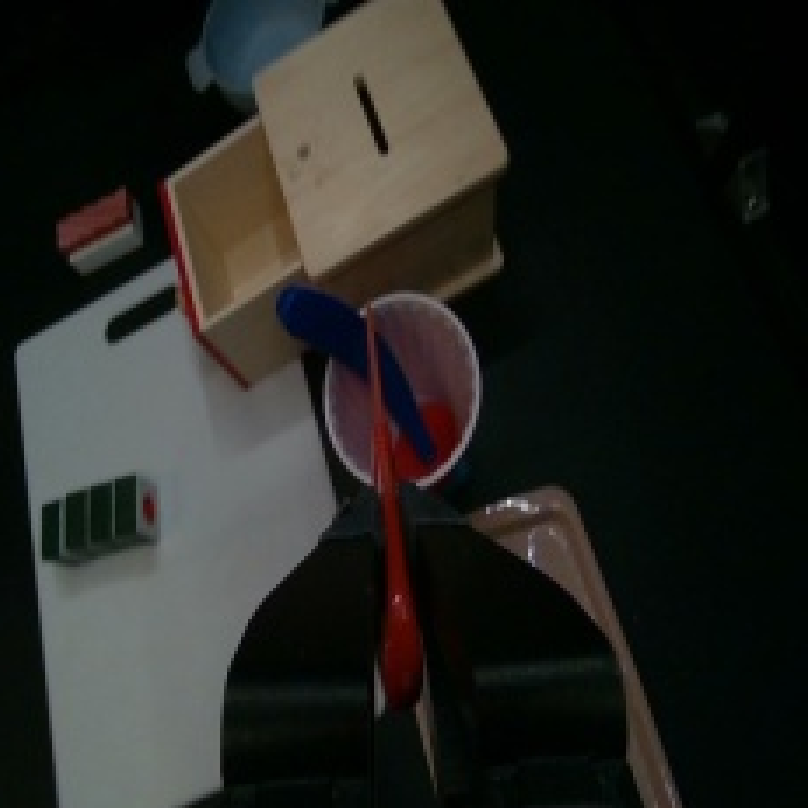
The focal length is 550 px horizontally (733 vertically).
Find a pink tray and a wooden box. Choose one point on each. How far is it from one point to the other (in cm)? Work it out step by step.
Pink tray: pixel (543, 526), depth ≈ 41.1 cm
Wooden box: pixel (372, 162), depth ≈ 37.4 cm
Difference across the image ≈ 23.1 cm
Depth difference = 41.1 - 37.4 = 3.7 cm
Straight-line distance = √(difference across the image² + depth difference²) = √(23.1² + 3.7²) = 23.4 cm
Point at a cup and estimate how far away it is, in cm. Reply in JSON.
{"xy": [435, 351], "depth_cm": 38.6}
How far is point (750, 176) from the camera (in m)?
0.421
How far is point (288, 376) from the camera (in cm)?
47.4
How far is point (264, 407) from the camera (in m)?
0.473
